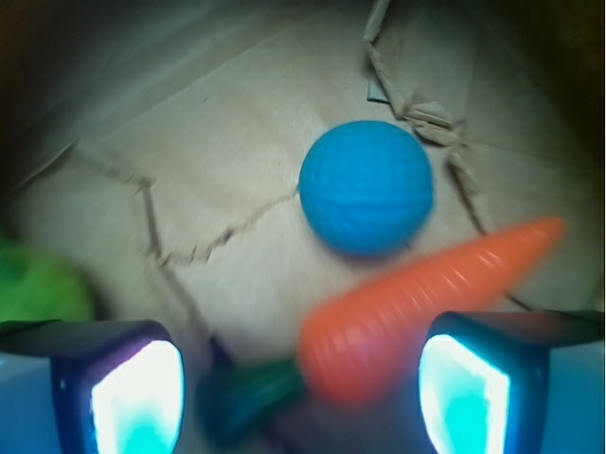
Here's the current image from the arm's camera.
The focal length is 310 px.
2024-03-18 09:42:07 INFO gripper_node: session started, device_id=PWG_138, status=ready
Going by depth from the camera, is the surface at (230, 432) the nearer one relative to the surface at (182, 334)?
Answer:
yes
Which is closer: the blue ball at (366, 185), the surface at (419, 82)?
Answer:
the blue ball at (366, 185)
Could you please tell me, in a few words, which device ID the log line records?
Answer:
PWG_138
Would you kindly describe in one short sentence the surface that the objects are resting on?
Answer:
They are resting on a creased, brownish surface that looks like paper or cardboard.
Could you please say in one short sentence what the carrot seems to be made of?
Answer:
It seems to be made of smooth, shiny plastic.
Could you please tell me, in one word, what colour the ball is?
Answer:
Blue
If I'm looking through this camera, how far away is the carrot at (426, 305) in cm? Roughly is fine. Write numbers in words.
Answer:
nine centimetres
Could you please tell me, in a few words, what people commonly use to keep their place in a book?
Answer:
A bookmark
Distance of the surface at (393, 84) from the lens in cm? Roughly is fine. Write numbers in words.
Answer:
twelve centimetres
